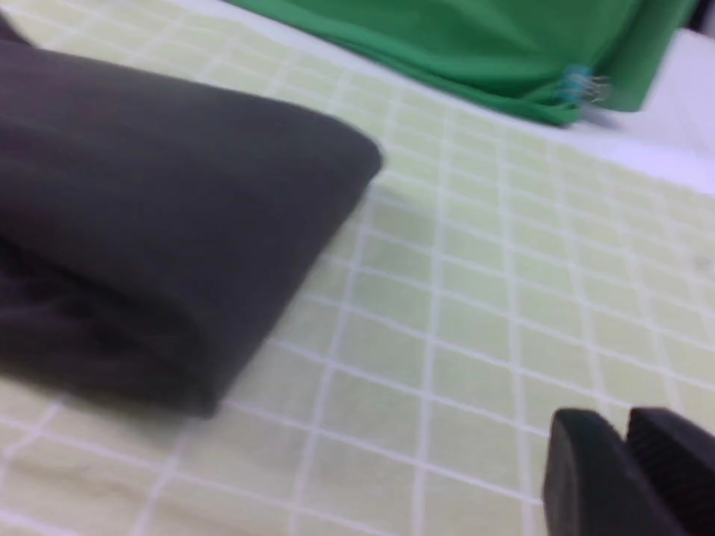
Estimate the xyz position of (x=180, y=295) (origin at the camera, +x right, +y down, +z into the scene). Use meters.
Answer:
(-0.068, 0.010, 0.260)

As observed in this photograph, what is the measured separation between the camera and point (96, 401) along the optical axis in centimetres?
26.5

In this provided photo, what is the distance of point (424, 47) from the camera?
0.646 meters

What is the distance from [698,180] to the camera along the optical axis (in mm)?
665

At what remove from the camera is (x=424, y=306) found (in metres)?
0.378

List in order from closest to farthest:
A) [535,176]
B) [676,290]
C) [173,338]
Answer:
[173,338] < [676,290] < [535,176]

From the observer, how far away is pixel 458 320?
37.8 cm

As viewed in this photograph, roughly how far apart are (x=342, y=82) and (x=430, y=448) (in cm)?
37.9

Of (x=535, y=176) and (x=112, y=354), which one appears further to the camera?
(x=535, y=176)

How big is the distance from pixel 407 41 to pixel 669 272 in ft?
1.058

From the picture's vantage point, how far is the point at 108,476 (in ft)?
0.796

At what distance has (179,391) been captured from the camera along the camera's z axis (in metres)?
0.265

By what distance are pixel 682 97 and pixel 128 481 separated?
872mm

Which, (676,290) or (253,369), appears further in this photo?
(676,290)

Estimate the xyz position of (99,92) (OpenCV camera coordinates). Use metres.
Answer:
(-0.131, -0.089, 0.351)

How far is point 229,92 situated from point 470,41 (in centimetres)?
32.4

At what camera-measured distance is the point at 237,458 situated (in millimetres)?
265

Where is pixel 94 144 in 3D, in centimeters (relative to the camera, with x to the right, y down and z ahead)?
(-12.0, -5.7, 31.4)

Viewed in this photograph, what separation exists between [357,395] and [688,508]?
0.231m

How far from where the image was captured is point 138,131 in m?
0.334

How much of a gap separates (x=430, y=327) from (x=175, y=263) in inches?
5.91

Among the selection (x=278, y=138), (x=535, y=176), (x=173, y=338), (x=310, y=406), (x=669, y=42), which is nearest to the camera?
(x=173, y=338)

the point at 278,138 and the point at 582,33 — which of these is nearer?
the point at 278,138
